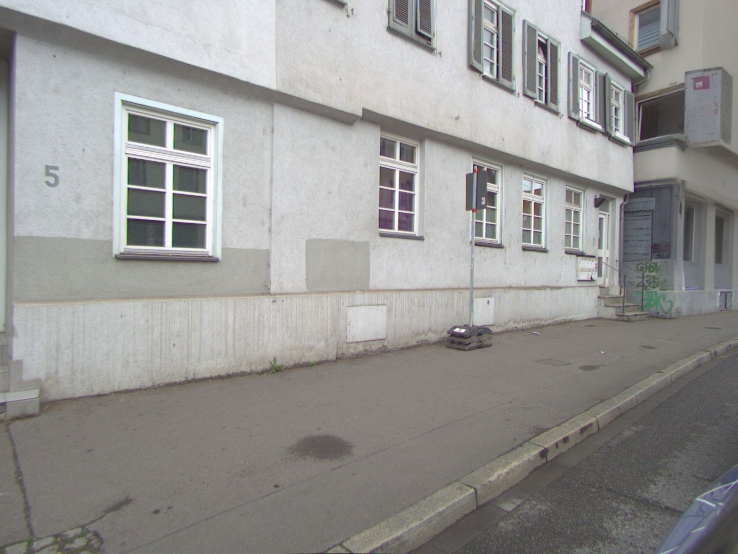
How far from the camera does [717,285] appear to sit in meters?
15.0

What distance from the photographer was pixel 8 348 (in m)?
4.13

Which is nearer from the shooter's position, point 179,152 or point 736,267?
point 179,152

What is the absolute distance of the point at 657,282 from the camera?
46.4ft

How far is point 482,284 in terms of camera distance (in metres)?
9.29

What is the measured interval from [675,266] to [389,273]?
10590 millimetres

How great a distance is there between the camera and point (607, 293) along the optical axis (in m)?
13.0

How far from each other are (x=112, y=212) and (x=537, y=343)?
7.10m

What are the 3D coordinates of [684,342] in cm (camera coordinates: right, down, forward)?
(596, 119, 906)

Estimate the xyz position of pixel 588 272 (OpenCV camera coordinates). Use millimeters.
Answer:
(5764, -129, 12430)

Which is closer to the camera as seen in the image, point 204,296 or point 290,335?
point 204,296

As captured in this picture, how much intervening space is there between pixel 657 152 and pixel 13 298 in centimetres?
1593

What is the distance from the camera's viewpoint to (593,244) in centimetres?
1275

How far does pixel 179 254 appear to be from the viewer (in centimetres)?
521

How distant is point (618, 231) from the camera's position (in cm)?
1395

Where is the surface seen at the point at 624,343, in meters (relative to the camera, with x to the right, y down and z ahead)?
(4.65, 1.17, 8.67)

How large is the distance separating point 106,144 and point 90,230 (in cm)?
89

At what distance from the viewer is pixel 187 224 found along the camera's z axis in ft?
17.6

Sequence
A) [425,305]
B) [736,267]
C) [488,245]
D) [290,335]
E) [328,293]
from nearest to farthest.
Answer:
[290,335] < [328,293] < [425,305] < [488,245] < [736,267]

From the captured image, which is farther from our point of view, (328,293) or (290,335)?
(328,293)

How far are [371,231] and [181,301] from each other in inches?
125

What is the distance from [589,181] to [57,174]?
40.0 ft

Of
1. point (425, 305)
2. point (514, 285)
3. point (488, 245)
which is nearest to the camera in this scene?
point (425, 305)
